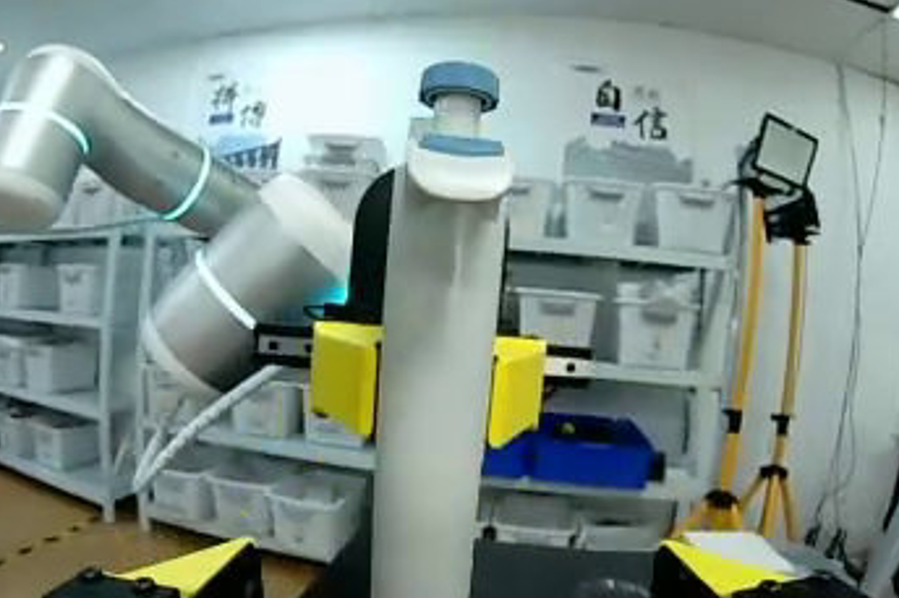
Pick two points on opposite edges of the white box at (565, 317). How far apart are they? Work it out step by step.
Real size ≈ 25.3 cm
Opposite edges: (521, 313), (594, 321)
Size in pixels = √((594 − 521)² + (321 − 313)²) = 73 px
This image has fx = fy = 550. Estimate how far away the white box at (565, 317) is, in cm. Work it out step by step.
Distance = focal length × real size ÷ size in pixels = 550 × 25.3 ÷ 73 = 190.6 cm
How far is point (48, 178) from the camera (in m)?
0.396
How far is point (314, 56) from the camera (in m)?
2.505
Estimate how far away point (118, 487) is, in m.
2.245
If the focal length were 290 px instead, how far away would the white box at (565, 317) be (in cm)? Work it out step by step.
Distance = focal length × real size ÷ size in pixels = 290 × 25.3 ÷ 73 = 100.5 cm
